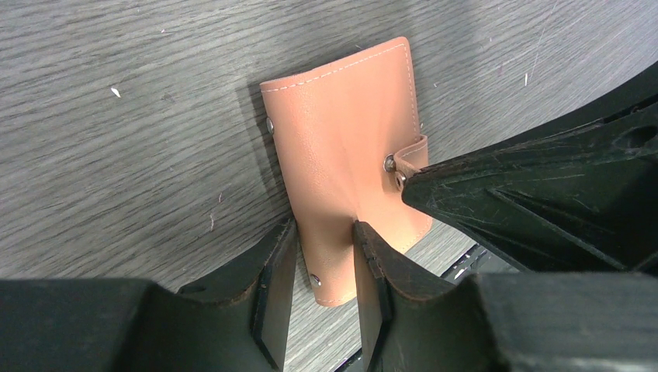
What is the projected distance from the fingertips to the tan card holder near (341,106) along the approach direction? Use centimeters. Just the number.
2.6
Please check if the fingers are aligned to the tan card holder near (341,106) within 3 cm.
Nope.
